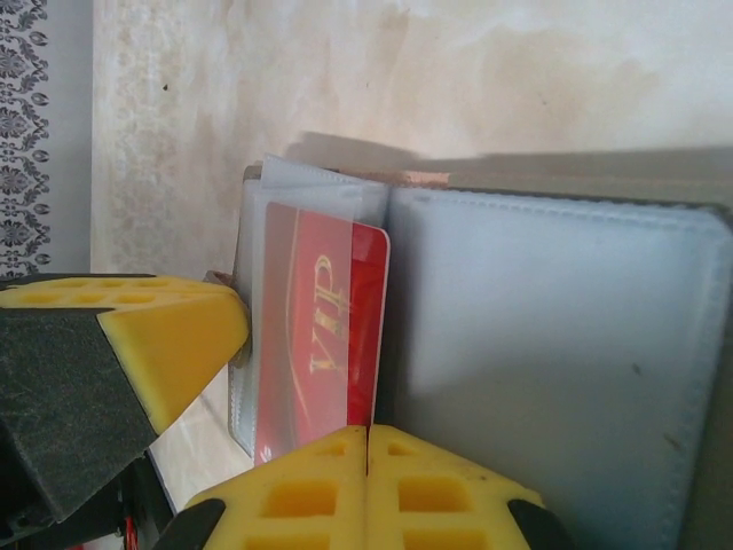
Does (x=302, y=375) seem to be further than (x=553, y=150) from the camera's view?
Yes

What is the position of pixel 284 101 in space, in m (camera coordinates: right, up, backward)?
(-0.026, 0.057, -0.143)

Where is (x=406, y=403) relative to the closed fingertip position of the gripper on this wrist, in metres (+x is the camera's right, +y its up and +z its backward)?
(0.008, 0.009, -0.001)

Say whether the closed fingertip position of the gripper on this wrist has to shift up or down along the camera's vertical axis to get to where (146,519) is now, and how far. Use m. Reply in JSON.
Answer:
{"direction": "down", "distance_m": 0.115}

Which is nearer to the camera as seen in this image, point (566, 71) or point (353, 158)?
point (566, 71)

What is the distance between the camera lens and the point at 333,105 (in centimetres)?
12.1

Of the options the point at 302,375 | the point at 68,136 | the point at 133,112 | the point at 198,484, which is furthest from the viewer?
the point at 68,136

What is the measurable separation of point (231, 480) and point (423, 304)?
4.6 cm

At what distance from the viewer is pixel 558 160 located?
0.07 m

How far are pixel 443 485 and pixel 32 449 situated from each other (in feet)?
0.34

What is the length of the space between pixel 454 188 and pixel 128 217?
0.31m

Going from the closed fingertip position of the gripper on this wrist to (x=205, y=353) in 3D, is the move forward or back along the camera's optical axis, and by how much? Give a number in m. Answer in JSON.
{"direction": "forward", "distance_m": 0.038}

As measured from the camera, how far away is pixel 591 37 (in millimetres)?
68

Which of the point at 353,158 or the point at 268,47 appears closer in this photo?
the point at 353,158

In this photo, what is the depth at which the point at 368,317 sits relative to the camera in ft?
0.30

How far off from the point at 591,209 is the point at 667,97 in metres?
0.02

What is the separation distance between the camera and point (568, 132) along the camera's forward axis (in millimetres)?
71

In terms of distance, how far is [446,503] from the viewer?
0.234ft

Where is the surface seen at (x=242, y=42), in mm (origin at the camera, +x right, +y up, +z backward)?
(-46, 88, -166)

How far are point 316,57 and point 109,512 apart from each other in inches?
12.62

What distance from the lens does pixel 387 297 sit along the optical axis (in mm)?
98

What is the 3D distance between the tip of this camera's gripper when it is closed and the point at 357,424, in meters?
0.006

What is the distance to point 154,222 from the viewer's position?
0.27m

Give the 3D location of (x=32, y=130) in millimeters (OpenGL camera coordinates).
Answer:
(-358, 161, -478)

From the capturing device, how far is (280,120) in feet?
0.48

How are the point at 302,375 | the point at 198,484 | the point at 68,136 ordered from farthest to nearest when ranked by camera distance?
the point at 68,136
the point at 198,484
the point at 302,375

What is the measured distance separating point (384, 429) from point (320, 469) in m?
0.02
